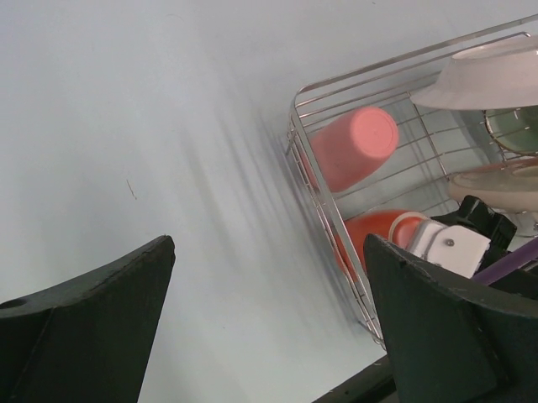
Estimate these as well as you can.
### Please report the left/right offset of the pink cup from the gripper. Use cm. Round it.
8 centimetres right.

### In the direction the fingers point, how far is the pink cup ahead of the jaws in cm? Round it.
16 centimetres.

